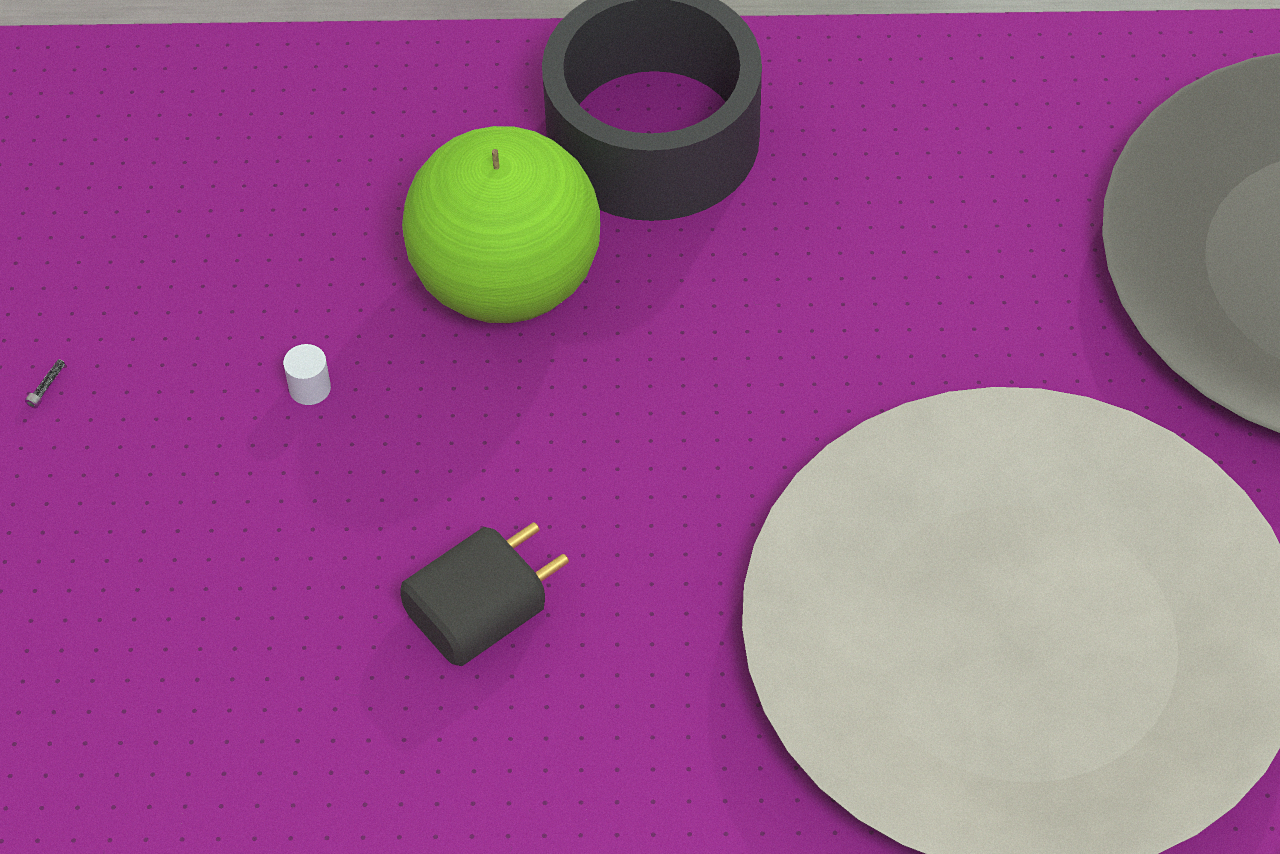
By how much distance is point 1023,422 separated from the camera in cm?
114.6

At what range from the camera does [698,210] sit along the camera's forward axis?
48.34 inches

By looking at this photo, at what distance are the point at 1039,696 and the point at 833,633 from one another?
0.272 ft

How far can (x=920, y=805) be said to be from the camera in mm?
1054

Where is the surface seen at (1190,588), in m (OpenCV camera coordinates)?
(0.216, 0.064, 1.111)

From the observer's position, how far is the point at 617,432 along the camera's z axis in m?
1.17

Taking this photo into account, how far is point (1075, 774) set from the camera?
3.514ft

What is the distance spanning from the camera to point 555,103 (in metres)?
1.20

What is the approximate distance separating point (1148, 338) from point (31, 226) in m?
0.48

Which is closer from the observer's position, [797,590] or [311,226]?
[797,590]

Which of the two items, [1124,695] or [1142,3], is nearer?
[1124,695]

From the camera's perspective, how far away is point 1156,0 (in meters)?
2.40

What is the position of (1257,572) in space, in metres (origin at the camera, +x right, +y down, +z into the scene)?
(0.241, 0.057, 1.104)

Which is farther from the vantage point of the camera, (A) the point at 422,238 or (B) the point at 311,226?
(B) the point at 311,226

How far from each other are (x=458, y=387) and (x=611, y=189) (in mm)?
112

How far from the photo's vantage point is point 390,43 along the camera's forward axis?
1286 millimetres

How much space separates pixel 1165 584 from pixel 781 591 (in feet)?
0.50
